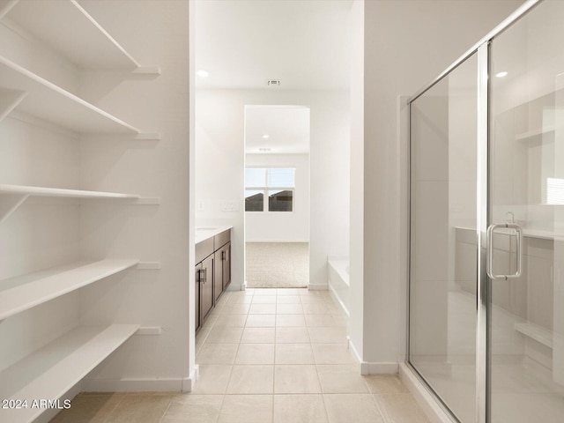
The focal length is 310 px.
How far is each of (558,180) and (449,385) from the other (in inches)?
43.6

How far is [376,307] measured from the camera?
2.08m

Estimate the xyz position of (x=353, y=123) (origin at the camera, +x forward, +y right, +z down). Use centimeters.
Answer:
(233, 54, -66)

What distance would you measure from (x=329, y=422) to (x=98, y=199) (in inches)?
70.8

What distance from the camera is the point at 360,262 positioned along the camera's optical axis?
7.02ft

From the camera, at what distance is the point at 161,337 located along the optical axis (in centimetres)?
190

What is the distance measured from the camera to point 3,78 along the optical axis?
3.38 ft

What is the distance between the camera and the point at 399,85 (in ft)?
6.84

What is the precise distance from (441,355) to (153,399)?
1642 millimetres

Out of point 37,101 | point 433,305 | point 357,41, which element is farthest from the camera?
point 357,41

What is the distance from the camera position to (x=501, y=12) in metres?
2.07

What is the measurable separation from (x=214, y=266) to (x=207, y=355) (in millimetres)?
1034

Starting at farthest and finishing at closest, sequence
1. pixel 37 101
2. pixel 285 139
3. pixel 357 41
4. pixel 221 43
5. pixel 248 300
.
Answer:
1. pixel 285 139
2. pixel 248 300
3. pixel 221 43
4. pixel 357 41
5. pixel 37 101

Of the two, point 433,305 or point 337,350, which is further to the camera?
point 337,350

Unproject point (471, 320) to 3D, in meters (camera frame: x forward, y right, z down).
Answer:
(1.42, 0.87, 0.50)

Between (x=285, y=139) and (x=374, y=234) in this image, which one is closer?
(x=374, y=234)

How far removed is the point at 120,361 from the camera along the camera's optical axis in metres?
1.89

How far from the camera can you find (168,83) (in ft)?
6.24

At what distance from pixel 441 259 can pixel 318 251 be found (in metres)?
2.53

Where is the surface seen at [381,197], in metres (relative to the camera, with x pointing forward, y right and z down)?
(2.09, 0.67, -0.09)

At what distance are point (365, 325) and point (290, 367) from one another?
606mm

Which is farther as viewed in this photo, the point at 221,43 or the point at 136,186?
the point at 221,43

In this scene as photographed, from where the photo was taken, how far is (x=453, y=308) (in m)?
1.59
